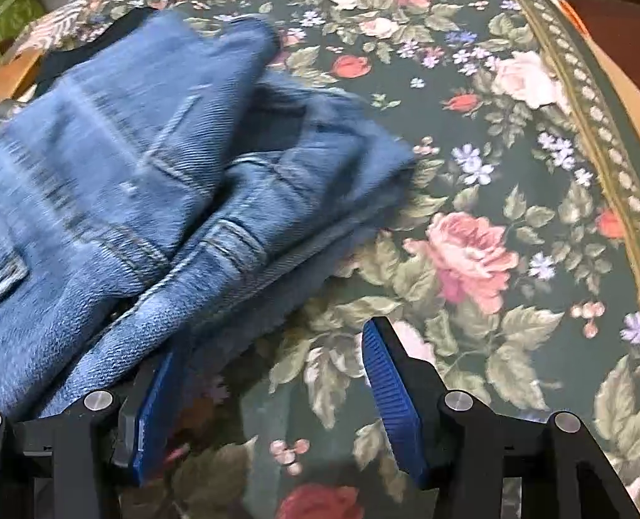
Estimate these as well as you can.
Operator: From the camera's point of view, which is nearer: the point at 299,447 or the point at 504,288?
Robot: the point at 299,447
Operator: Is the point at 510,50 further away from the camera than the point at 475,359?
Robot: yes
Operator: Estimate how far from the lens the point at 418,46 is.
Robot: around 27.0 cm
Operator: Tell me if the point at 35,450 is beyond 10 cm from the camera.
Robot: no
Operator: How far back from the lens is the point at 231,333?
Robot: around 13.3 cm
Operator: Give me the direct distance from the point at 35,450 to the point at 418,46.
Robot: around 33.1 cm
